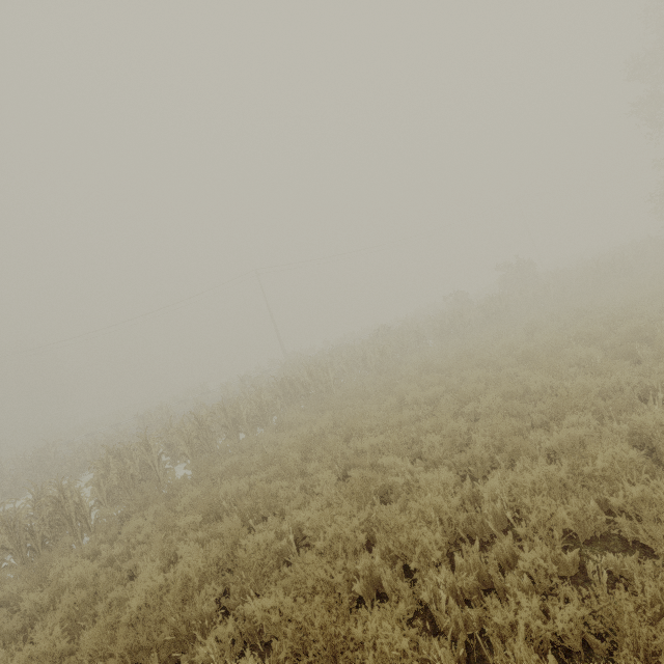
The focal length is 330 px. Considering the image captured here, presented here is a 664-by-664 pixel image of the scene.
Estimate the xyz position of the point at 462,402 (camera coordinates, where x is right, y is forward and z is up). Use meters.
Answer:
(3.25, 8.29, -1.75)

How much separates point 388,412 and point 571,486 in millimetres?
5545

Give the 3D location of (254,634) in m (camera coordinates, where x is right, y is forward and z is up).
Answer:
(-0.90, 3.87, -3.53)

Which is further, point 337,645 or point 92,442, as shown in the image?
point 92,442

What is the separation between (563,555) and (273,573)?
3.48 meters

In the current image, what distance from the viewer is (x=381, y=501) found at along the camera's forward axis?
5.89m

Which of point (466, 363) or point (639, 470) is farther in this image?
point (466, 363)

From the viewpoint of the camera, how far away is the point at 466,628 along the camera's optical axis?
3.22m

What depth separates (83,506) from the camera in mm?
8586

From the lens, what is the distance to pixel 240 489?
7.70 meters

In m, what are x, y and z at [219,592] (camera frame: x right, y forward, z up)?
(-1.54, 4.55, -3.58)

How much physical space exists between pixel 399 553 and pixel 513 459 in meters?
3.00

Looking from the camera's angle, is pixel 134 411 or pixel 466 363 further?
pixel 134 411

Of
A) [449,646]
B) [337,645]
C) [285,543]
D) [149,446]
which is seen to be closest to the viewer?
[449,646]

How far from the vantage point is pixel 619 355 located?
812 cm

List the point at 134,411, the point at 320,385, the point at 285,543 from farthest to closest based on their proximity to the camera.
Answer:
the point at 134,411 > the point at 320,385 > the point at 285,543

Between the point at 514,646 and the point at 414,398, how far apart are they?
23.5 feet

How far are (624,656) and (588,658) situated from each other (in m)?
0.40

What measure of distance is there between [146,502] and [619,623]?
31.6 ft

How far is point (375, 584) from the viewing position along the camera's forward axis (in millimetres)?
4023

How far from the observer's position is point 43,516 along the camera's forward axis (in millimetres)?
8352

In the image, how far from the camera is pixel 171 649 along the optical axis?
3828mm

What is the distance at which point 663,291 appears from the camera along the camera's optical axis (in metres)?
12.4
